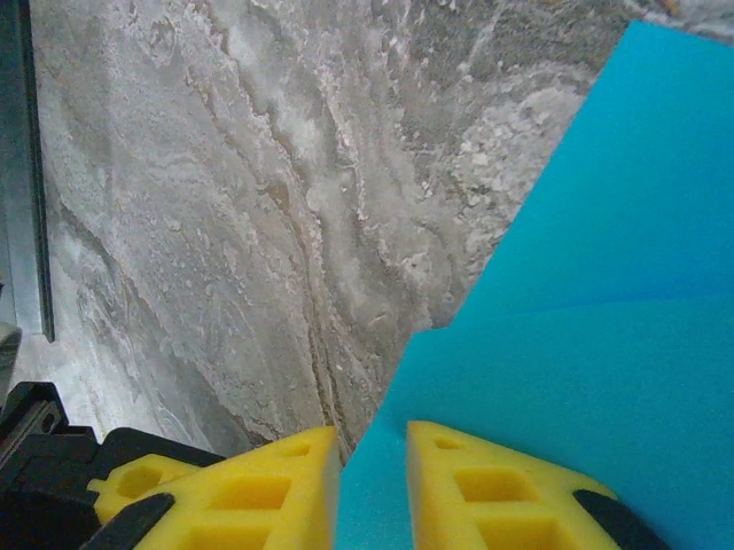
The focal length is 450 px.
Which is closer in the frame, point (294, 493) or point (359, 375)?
point (294, 493)

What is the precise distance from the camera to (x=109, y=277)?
0.235 meters

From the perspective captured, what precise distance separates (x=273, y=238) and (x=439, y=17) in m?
0.071

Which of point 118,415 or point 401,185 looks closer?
point 401,185

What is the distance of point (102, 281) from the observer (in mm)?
244

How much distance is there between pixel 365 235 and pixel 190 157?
3.43 inches

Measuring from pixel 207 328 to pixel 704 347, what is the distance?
0.486 ft

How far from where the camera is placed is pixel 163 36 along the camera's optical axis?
0.158 m

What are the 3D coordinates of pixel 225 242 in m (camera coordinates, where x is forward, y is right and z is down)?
(0.146, -0.047, -0.011)

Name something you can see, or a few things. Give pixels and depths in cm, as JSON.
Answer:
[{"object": "broad blue layers", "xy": [596, 298], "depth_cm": 6.5}]

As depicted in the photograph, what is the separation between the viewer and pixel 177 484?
0.068 meters

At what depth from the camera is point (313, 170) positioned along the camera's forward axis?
11.1 centimetres

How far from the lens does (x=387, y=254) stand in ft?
0.322

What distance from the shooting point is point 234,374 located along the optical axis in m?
0.153

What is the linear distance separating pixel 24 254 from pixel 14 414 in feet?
0.783

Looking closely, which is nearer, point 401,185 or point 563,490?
point 563,490

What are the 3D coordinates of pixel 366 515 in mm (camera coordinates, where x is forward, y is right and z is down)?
(109, -1, 59)

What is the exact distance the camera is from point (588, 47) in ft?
0.215
